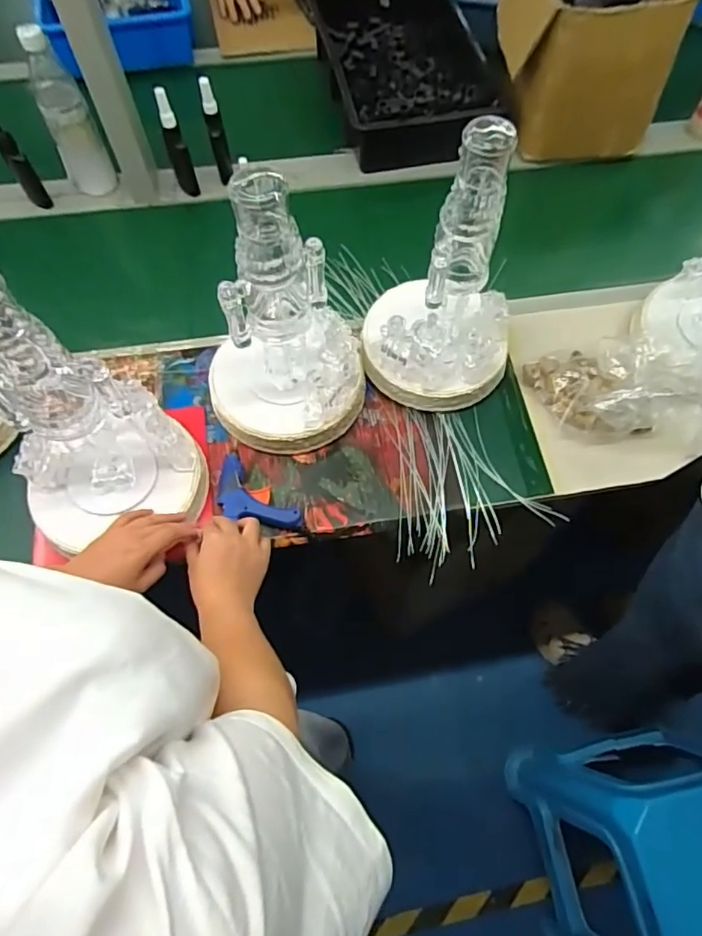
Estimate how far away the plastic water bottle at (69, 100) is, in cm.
88.9
